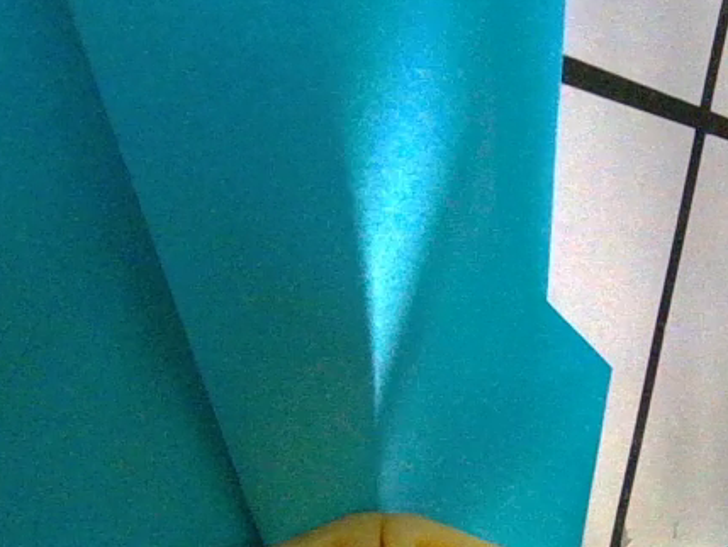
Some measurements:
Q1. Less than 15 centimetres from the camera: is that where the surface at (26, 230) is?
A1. Yes.

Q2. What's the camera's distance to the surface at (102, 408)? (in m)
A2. 0.069 metres from the camera.

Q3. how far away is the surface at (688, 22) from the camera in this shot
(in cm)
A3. Approximately 11.5 centimetres.

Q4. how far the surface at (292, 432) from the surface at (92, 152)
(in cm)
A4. About 4.0 centimetres, straight-line.

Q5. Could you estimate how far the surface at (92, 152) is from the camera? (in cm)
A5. Estimated at 6.4 centimetres.

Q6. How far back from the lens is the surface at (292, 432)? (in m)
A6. Maybe 0.082 metres.

